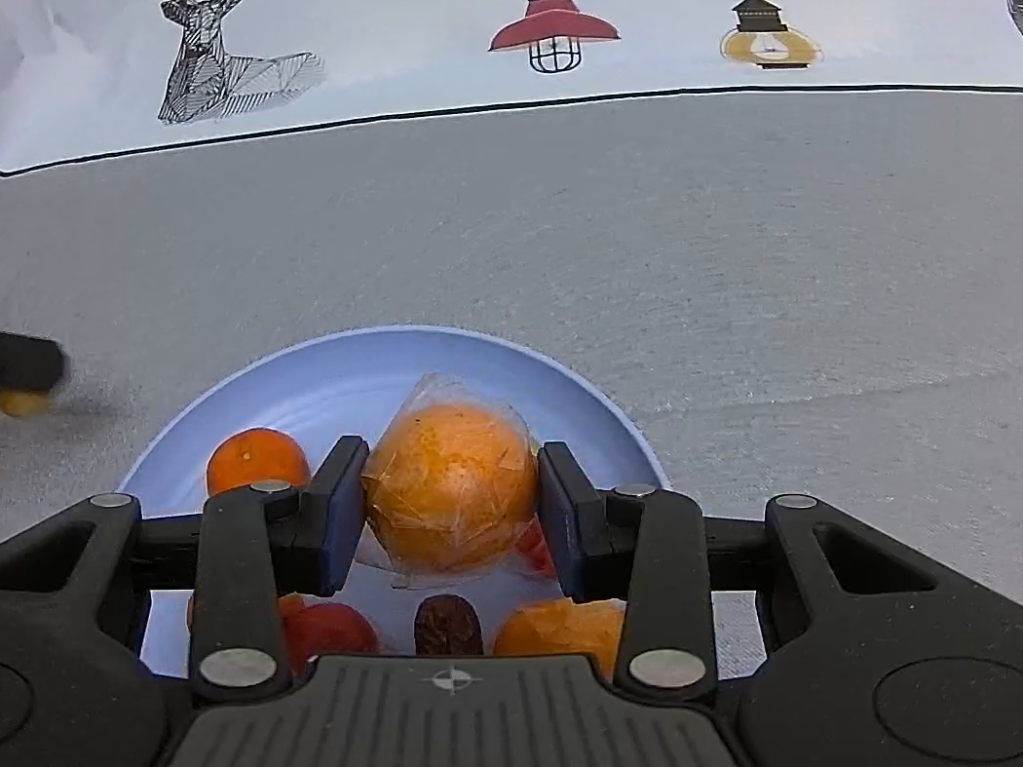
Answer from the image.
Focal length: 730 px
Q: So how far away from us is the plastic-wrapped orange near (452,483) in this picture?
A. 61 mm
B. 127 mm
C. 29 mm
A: B.
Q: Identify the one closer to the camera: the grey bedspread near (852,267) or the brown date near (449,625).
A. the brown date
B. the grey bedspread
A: A.
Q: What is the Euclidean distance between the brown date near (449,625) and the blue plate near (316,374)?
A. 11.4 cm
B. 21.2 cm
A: A.
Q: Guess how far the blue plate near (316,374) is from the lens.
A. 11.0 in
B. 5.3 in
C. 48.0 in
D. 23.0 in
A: A.
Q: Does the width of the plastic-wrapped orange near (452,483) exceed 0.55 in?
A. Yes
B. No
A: A.
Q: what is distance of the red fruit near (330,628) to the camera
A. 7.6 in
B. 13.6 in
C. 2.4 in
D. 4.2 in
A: A.
